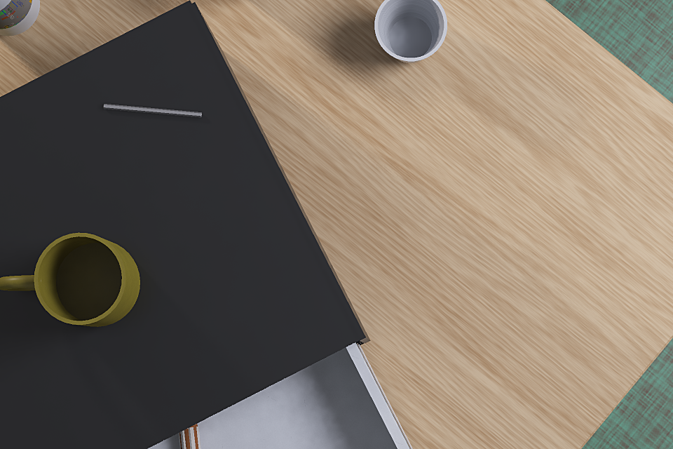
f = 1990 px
Input: Give me the depth of the cup at column 411, row 28. Tell me briefly.
Output: It's roughly 1.89 m from the lens.
Input: Give me the depth of the mug at column 82, row 280. Tell me briefly.
Output: It's roughly 1.63 m from the lens.
Input: Give me the depth of point column 21, row 60. Tell me briefly.
Output: It's roughly 1.90 m from the lens.
Input: Give me the depth of point column 102, row 34. Tell me briefly.
Output: It's roughly 1.90 m from the lens.
Input: Give me the depth of point column 280, row 354. Tell me briefly.
Output: It's roughly 1.62 m from the lens.
Input: Give me the depth of point column 288, row 165. Tell me briefly.
Output: It's roughly 1.89 m from the lens.
Input: Estimate the distance that separates the mug at column 82, row 280 and point column 551, row 55. Tell me briefly.
Output: 0.53 m or so.
Input: From the camera, how far is point column 421, row 9? Tell me briefly.
Output: I'd say 1.86 m.
